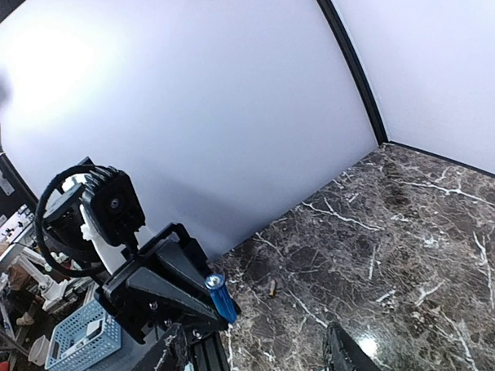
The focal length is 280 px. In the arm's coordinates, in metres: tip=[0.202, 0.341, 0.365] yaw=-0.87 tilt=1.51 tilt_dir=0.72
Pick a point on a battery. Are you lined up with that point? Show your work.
Battery: at (220, 298)
Spot straight below the gripper: below the image
Offset right in the image ≈ -0.031 m
Offset up in the image ≈ 0.046 m
Image right, in the arm's axes = (cos(yaw), sin(yaw)) = (cos(-0.87), sin(-0.87)) = (0.645, -0.764)
Image up, in the arm's axes = (-sin(yaw), cos(yaw)) = (0.764, 0.645)
Move = offset right × image right + offset up × image up = -0.031 × (0.645, -0.764) + 0.046 × (0.764, 0.645) = (0.015, 0.053) m
Goal = tip + move = (0.202, 0.341) + (0.015, 0.053) = (0.217, 0.394) m
Length of the move = √(0.015² + 0.053²) = 0.055 m
Lined up (within 0.02 m)? 0.055 ≥ 0.02, so no
